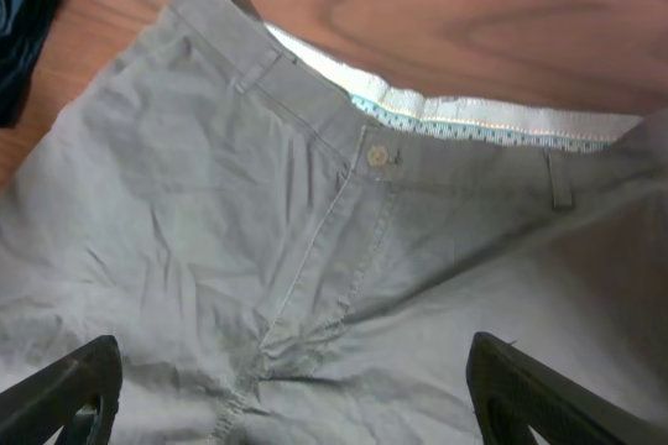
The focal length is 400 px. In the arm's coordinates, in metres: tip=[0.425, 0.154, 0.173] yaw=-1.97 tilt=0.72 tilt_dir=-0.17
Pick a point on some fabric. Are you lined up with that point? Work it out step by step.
Fabric: pixel (292, 245)
Spot straight below the gripper: (345, 345)
Offset right in the picture ≈ -0.035 m
Offset up in the picture ≈ 0.069 m
Picture right, in the arm's axes = (cos(yaw), sin(yaw)) = (cos(-1.97), sin(-1.97)) = (-0.389, -0.921)
Picture up, in the arm's axes = (-sin(yaw), cos(yaw)) = (0.921, -0.389)
Move = offset right * picture right + offset up * picture up = -0.035 * (-0.389, -0.921) + 0.069 * (0.921, -0.389) = (0.077, 0.005) m
Target = tip + move = (0.425, 0.154) + (0.077, 0.005) = (0.502, 0.159) m
Length of the move = sqrt(0.077^2 + 0.005^2) = 0.077 m
Lined up (within 0.02 m)? 0.077 >= 0.02, so no
